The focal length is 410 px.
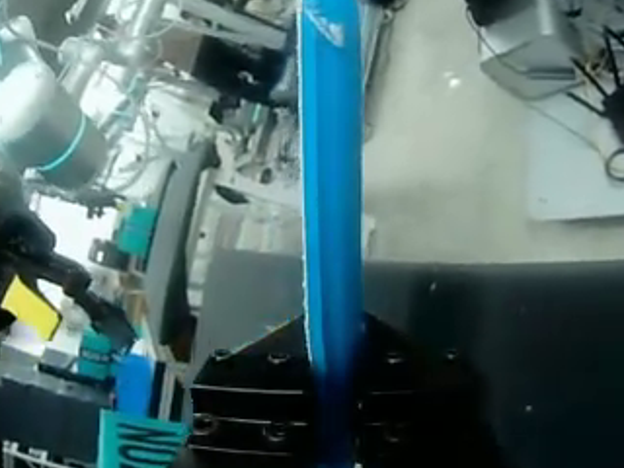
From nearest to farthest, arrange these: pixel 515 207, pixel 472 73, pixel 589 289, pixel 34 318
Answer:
pixel 589 289, pixel 34 318, pixel 515 207, pixel 472 73

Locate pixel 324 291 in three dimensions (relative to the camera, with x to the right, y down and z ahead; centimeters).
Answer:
(0.2, 1.2, 8.3)

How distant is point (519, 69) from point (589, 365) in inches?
33.97

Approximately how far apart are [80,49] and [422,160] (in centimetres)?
126.7

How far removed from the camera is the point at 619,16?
1.995 ft

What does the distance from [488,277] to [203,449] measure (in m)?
0.18

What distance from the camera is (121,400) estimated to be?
1.34 meters

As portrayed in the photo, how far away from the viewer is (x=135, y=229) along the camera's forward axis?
271.2 centimetres

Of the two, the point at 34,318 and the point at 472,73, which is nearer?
the point at 34,318

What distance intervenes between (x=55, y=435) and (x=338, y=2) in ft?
6.79

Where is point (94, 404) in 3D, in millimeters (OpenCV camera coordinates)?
(-949, 788, 1530)

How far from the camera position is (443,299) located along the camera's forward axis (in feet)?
0.77

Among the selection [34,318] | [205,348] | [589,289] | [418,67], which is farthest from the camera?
[418,67]

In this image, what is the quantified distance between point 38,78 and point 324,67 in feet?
1.36

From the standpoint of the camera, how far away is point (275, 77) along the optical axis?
230.5 cm

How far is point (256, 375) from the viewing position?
82 mm

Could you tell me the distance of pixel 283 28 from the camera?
1968 mm

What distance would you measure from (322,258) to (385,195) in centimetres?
151.8

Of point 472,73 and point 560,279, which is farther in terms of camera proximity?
point 472,73

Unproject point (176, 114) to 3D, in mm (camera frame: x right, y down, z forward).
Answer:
(-1242, -1052, 3486)

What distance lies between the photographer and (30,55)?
32.4cm

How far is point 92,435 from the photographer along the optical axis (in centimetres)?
152.2

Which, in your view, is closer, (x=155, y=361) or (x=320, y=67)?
(x=320, y=67)
